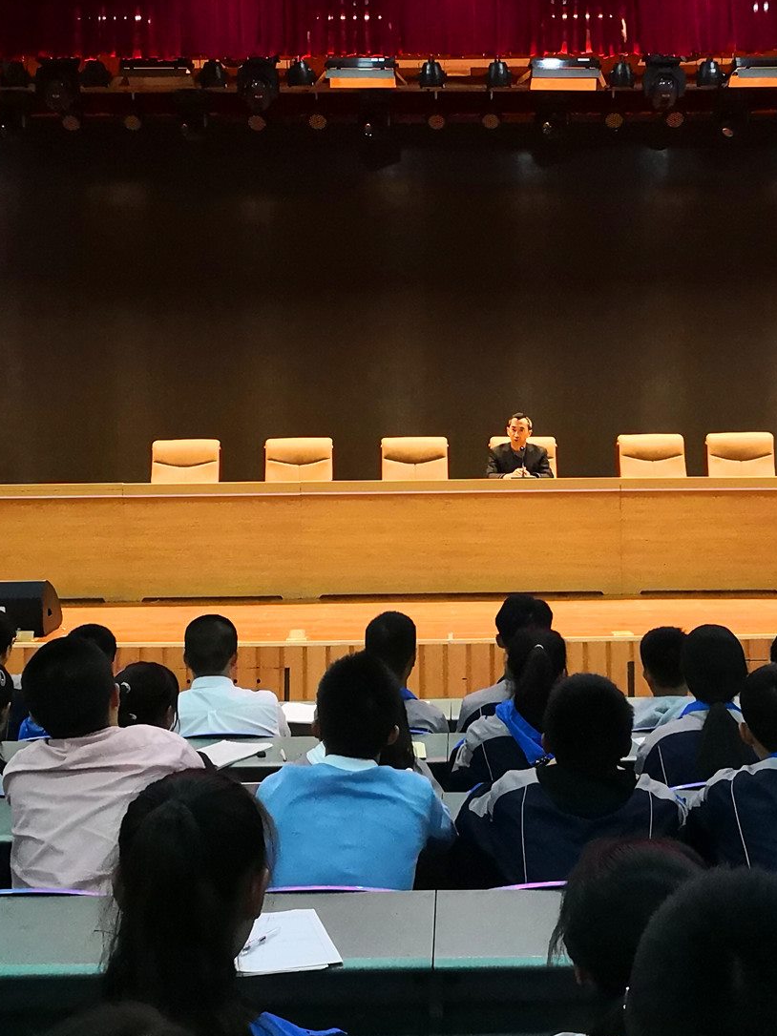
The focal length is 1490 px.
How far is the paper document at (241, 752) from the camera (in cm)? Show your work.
Edge pixels: (208, 760), (270, 740)
Actual size ≈ 19.0 cm
Size in pixels = √((270 - 208)² + (760 - 740)²) = 65 px
Depth = focal length · actual size / size in pixels = 1490 · 19.0 / 65 = 435.5 cm
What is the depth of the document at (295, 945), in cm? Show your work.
Edge pixels: (234, 963), (339, 953)
Actual size ≈ 17.3 cm
Size in pixels = √((339 - 234)² + (963 - 953)²) = 105 px
Depth = focal length · actual size / size in pixels = 1490 · 17.3 / 105 = 245.5 cm
